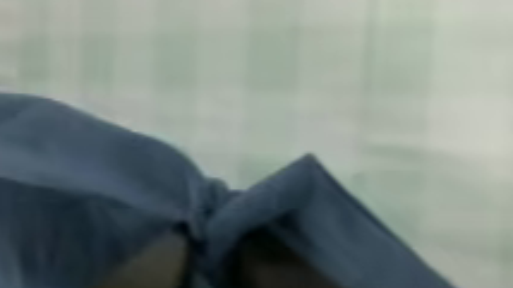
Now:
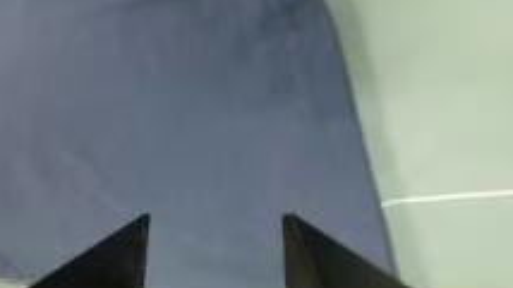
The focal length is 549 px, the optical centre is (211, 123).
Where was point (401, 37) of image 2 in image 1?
out of view
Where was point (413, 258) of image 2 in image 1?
out of view
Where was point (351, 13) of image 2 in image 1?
out of view
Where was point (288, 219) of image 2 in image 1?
on the gripper
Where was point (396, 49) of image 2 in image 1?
out of view
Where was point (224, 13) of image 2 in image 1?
out of view
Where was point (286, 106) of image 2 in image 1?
out of view
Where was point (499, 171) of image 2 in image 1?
out of view
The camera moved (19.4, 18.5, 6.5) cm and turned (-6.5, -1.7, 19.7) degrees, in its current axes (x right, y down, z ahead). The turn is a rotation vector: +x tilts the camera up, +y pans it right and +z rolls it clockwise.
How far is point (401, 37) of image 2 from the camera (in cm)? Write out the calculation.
Same point in image 1: out of view, so can't triangulate
Depth by eye ≈ 19.6 cm
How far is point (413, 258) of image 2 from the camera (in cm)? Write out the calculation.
Same point in image 1: out of view, so can't triangulate
Depth by eye ≈ 22.0 cm
